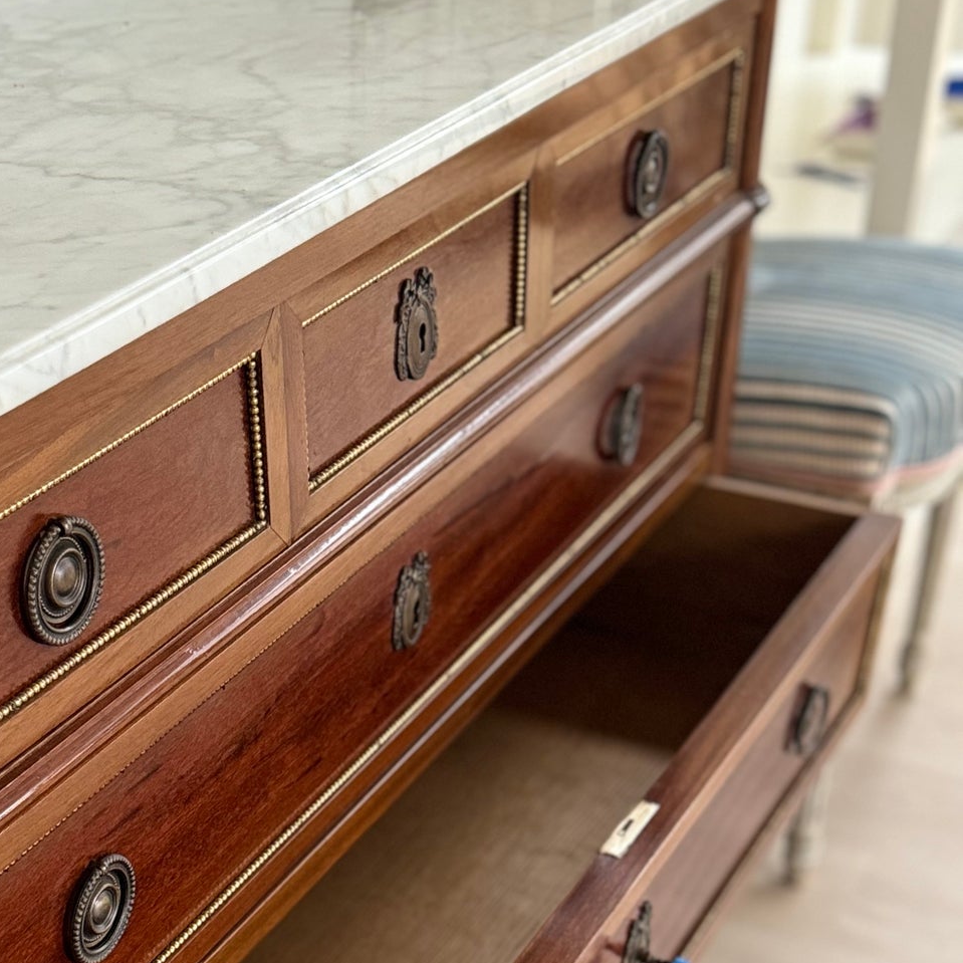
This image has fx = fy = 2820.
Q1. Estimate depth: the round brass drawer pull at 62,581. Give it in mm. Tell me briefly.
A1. The distance from the camera to the round brass drawer pull at 62,581 is 1425 mm.

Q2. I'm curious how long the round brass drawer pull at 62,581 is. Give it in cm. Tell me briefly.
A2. Along its longest axis, the round brass drawer pull at 62,581 measures 6.5 cm.

